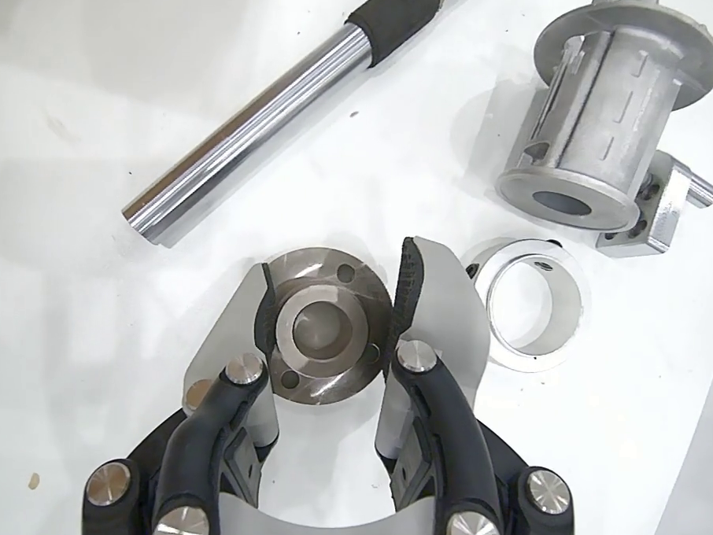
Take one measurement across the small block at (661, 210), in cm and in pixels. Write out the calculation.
Real size ≈ 3.9 cm
Edges: (631, 256), (690, 169)
Size in the image = √((690 − 631)² + (256 − 169)²) = 105 px
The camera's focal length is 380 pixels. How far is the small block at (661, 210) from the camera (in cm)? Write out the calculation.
Depth = focal length × real size / size in the image = 380 × 3.9 / 105 = 14.1 cm
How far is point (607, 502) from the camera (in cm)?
15.7
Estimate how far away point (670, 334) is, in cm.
16.0
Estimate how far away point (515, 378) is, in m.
0.15
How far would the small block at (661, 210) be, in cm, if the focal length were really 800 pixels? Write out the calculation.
Depth = focal length × real size / size in the image = 800 × 3.9 / 105 = 29.7 cm
